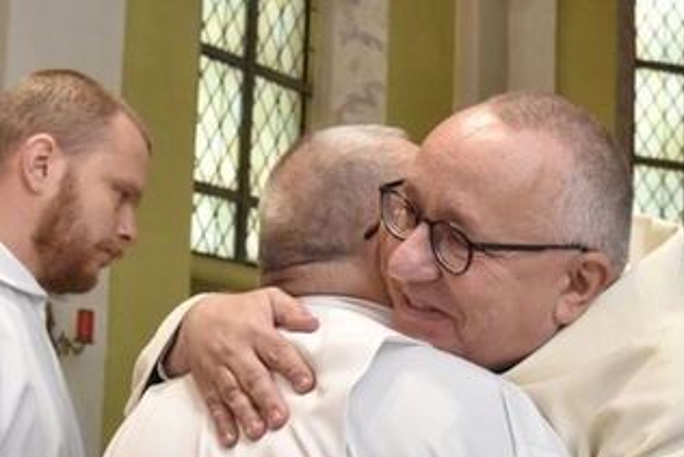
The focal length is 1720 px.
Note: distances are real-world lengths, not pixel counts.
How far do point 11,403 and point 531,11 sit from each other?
7.66 metres

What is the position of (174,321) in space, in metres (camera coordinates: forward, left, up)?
(2.18, 0.21, -0.12)

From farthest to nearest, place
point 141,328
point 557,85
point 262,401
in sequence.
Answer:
point 557,85
point 141,328
point 262,401

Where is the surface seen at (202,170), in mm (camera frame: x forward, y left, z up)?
(8415, 675, 281)

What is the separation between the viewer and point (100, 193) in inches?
127

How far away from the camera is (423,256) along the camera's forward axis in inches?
76.5

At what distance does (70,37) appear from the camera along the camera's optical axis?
6908mm

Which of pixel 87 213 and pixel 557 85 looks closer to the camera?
pixel 87 213

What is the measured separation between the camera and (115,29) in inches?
282

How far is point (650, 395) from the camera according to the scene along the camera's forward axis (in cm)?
181

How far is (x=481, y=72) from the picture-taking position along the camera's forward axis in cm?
976

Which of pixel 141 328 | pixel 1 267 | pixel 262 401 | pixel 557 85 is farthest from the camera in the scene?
pixel 557 85

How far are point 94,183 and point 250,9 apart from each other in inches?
226

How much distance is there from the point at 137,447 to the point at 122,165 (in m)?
1.38

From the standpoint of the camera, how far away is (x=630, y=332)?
192 cm

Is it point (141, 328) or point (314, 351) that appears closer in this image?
point (314, 351)

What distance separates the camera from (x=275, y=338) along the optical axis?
1871mm

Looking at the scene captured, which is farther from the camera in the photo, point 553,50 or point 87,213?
point 553,50

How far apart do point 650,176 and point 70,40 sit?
16.5 ft

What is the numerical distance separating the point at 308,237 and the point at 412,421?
44cm

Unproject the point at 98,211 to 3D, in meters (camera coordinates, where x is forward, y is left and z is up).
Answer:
(3.22, 0.45, 0.03)

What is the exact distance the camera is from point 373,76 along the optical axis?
30.3ft

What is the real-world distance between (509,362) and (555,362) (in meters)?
0.10
